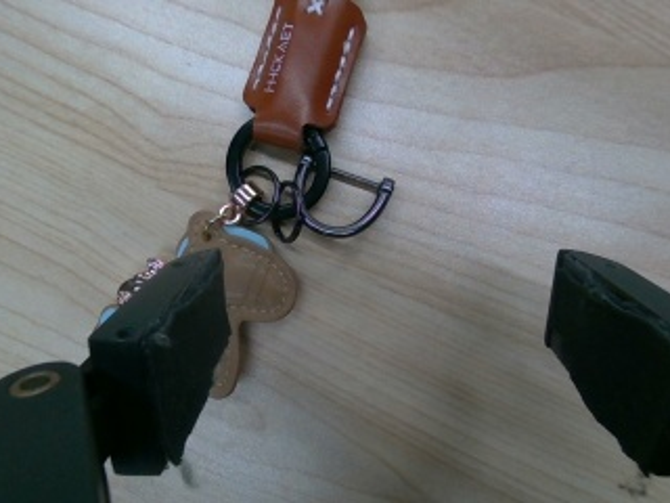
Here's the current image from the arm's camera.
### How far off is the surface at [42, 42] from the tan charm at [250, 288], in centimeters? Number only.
9

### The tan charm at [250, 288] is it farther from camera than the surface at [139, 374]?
Yes

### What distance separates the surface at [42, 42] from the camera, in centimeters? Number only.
13

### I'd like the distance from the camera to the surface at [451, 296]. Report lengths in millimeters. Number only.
121

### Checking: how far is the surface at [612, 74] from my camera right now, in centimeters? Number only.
12

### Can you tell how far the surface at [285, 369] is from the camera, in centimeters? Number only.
12

